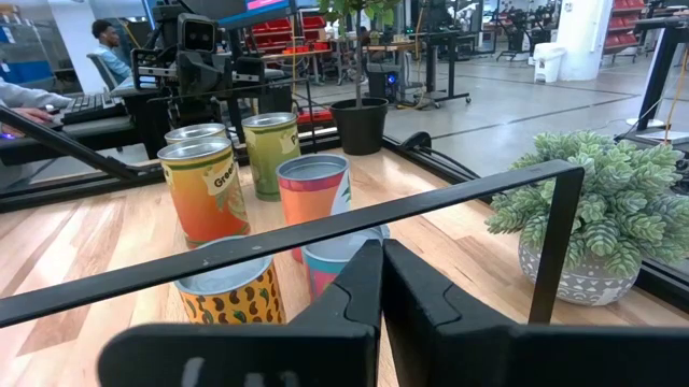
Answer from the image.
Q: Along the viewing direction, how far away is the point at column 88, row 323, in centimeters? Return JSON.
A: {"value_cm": 29.5}
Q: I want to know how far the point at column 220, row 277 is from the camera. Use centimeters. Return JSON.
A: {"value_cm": 22.3}
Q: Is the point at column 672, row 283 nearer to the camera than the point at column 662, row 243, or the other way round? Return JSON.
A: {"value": "point at column 662, row 243"}
